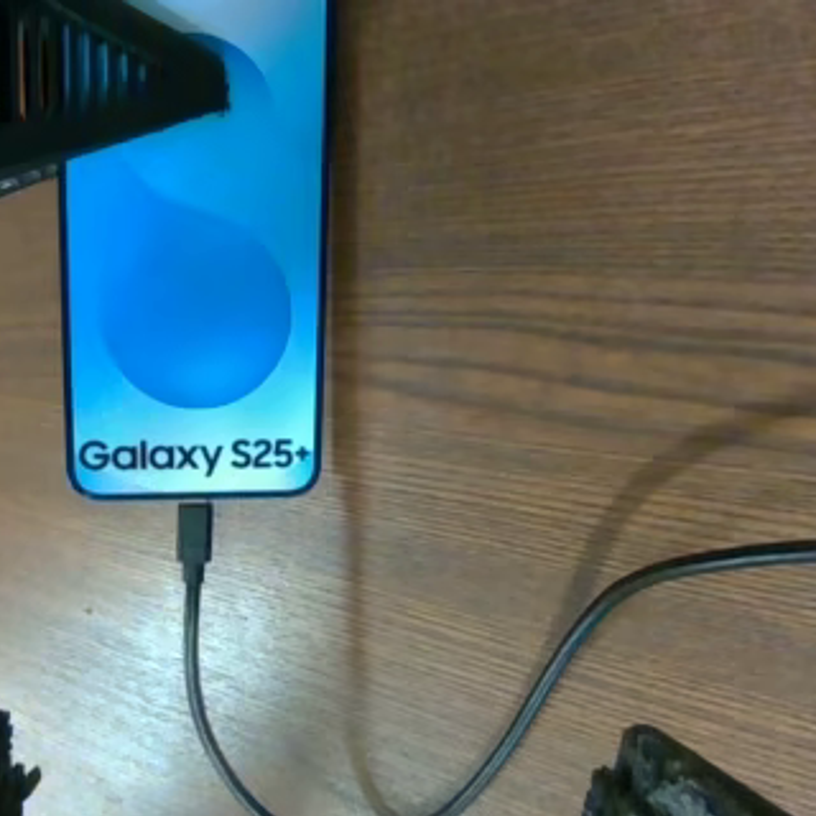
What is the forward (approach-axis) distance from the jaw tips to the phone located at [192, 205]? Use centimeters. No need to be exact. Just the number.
17
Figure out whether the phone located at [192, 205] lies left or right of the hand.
left
